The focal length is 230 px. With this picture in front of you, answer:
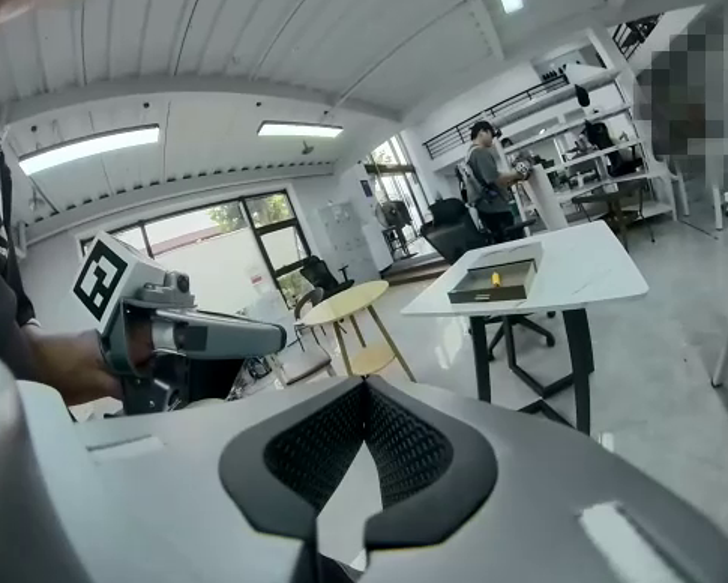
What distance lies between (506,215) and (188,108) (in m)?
3.18

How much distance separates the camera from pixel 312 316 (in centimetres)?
145.5

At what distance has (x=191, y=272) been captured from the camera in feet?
9.56

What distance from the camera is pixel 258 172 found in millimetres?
3412

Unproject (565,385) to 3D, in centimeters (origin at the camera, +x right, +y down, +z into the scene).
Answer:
(99.6, 49.9, 87.5)

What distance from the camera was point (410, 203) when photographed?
18.582 feet

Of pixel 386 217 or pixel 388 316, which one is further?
pixel 386 217

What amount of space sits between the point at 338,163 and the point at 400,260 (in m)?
2.61

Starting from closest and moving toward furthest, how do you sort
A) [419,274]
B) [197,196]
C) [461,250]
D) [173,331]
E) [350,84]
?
1. [173,331]
2. [461,250]
3. [350,84]
4. [197,196]
5. [419,274]

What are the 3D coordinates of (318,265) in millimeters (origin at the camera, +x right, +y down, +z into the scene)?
(-793, -455, 3906)

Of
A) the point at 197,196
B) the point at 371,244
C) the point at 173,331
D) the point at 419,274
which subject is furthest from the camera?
the point at 371,244

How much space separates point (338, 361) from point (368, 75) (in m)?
3.30

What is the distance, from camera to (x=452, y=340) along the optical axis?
5.955 ft

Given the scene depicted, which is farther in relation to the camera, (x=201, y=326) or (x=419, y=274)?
(x=419, y=274)

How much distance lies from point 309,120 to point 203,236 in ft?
7.87

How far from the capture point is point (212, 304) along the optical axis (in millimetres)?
3103

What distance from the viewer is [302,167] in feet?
13.31

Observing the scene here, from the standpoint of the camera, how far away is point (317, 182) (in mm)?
4432

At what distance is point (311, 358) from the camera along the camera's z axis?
1.59 meters

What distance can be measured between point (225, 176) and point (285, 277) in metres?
2.00

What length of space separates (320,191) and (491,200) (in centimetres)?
368.8

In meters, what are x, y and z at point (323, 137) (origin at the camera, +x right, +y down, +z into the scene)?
(-0.715, -2.608, 3.314)

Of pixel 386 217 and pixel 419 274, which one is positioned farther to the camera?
pixel 386 217
